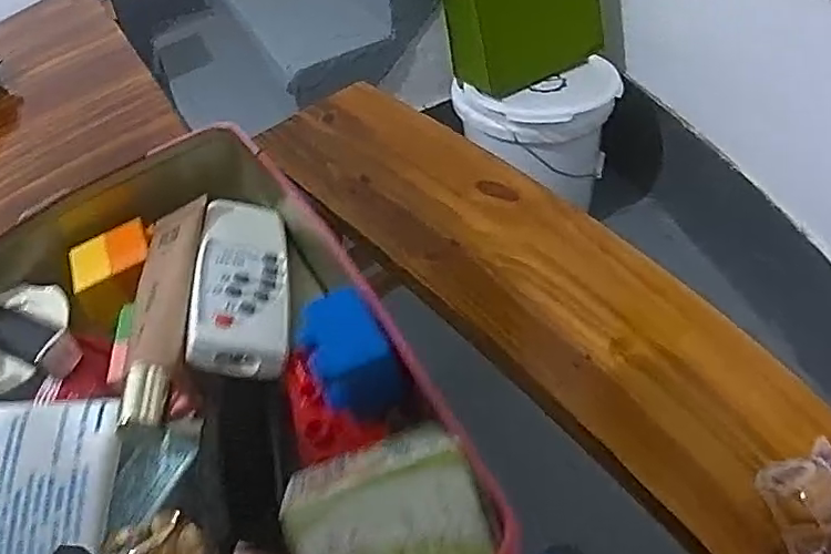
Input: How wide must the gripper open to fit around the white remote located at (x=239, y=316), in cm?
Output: Around 3.7 cm
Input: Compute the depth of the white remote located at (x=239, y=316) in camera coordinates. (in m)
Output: Around 0.255 m
